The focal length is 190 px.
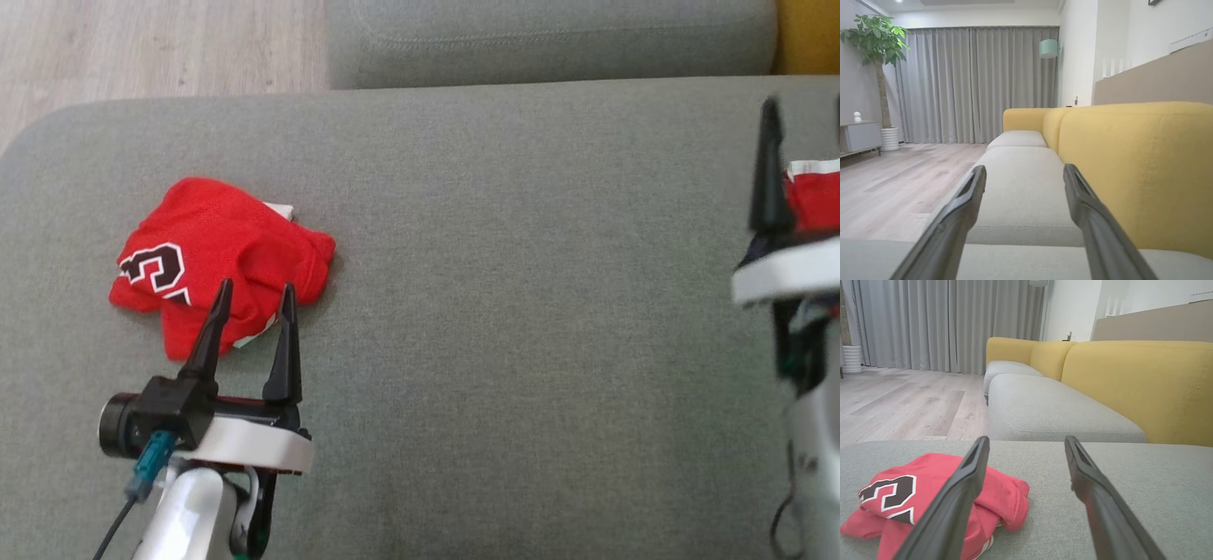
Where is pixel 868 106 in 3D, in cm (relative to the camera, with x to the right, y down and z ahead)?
(-238.3, -51.6, 284.5)

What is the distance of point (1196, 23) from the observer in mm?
988

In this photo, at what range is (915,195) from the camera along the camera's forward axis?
1.45 metres

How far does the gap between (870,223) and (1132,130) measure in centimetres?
141.9

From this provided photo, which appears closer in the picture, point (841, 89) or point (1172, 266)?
point (1172, 266)

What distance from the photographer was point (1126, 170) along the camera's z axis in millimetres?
522

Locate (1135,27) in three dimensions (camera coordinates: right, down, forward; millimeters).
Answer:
(846, -867, 1546)

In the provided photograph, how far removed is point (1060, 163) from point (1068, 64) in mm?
2018

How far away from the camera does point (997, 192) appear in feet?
2.18

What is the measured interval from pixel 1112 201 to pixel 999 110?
3.27m

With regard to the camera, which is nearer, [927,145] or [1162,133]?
[1162,133]

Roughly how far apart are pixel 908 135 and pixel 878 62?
1.34 meters

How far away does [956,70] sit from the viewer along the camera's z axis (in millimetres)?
3538

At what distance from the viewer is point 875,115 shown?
116.73 inches

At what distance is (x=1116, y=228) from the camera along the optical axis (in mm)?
66

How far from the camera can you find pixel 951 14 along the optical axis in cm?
335.5

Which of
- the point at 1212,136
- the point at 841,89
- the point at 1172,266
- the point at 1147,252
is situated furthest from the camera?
the point at 841,89

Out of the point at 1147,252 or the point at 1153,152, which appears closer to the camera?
the point at 1147,252

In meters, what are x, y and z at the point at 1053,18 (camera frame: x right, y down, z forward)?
(0.449, -2.051, 3.404)

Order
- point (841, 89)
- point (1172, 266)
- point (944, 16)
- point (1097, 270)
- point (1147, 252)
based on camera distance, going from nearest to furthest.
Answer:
point (1097, 270) → point (1172, 266) → point (1147, 252) → point (841, 89) → point (944, 16)

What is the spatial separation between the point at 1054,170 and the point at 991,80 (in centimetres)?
301.3

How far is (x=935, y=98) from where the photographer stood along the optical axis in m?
3.60

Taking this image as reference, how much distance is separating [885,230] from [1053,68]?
133.42 inches
